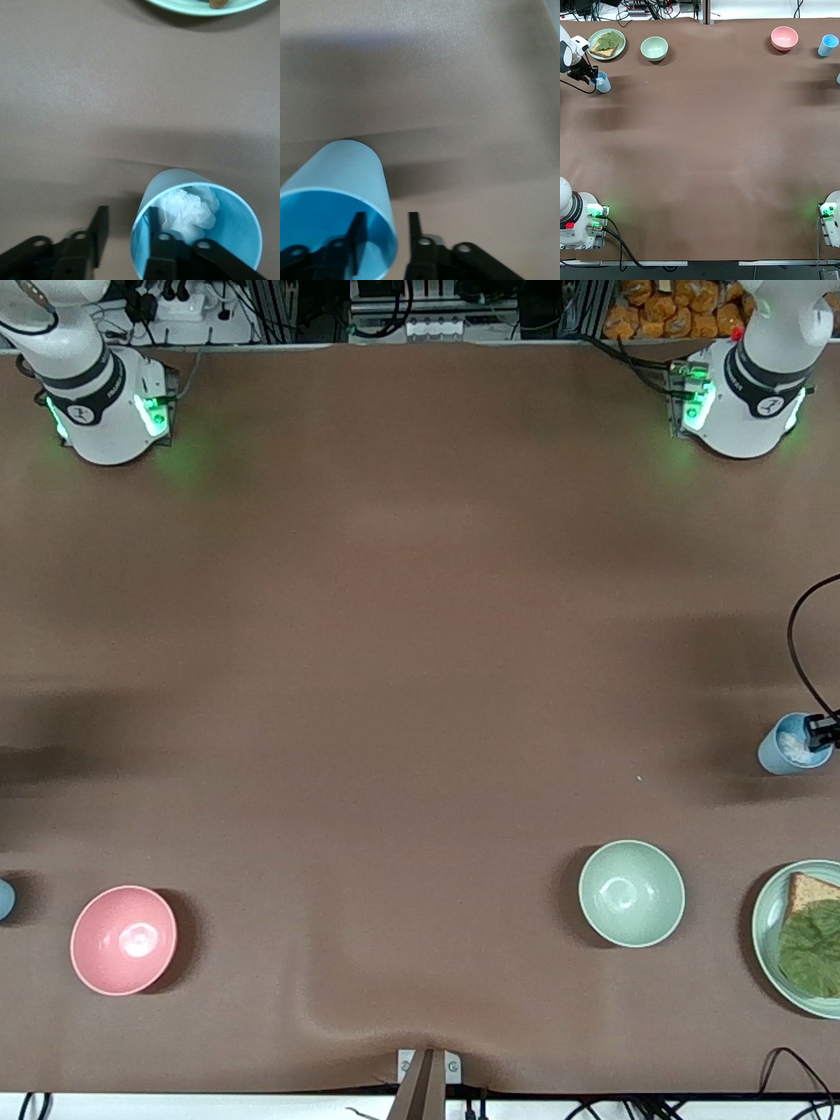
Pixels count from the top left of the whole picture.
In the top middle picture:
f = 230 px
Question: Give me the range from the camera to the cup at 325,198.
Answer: 7.2 inches from the camera.

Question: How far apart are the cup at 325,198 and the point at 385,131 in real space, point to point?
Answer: Best guess: 3.0 inches.

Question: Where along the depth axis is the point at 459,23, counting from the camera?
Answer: I'd estimate 6.2 inches.

